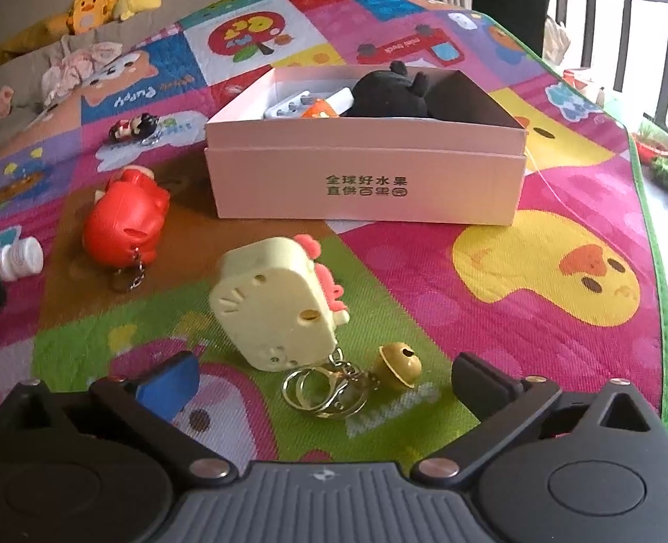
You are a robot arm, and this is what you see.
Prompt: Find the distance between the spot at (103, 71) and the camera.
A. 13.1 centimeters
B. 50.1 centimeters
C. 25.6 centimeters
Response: B.

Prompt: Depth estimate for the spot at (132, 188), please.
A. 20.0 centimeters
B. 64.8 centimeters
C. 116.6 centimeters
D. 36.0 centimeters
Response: A.

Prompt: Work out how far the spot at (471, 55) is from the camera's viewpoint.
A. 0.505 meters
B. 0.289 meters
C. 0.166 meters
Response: A.

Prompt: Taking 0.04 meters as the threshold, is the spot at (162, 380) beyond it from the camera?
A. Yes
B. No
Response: A.

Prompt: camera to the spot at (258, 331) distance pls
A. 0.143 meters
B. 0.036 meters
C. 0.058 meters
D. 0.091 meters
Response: A.

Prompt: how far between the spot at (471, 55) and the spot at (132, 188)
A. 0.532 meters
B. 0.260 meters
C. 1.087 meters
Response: A.

